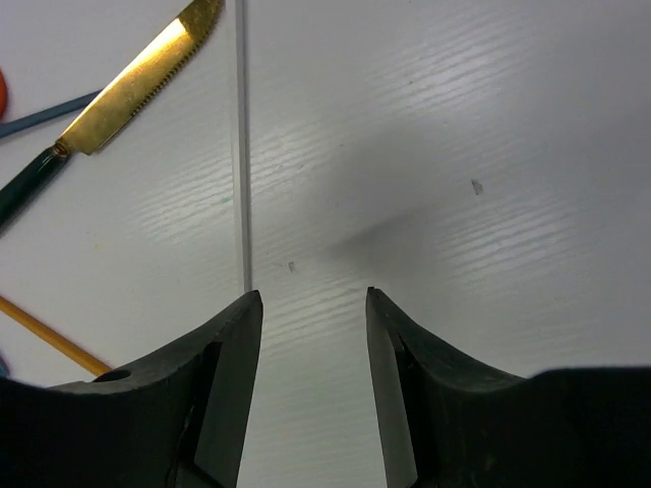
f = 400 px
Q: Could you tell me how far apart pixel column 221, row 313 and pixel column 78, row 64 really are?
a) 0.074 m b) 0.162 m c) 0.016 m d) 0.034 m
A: b) 0.162 m
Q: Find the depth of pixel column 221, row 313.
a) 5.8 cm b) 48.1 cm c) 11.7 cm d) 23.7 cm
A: c) 11.7 cm
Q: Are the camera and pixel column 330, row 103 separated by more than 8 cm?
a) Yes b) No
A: a) Yes
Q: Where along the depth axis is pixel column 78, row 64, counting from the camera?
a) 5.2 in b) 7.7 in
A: b) 7.7 in
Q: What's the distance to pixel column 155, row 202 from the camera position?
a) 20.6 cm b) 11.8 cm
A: a) 20.6 cm
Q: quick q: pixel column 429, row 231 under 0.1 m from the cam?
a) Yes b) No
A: b) No
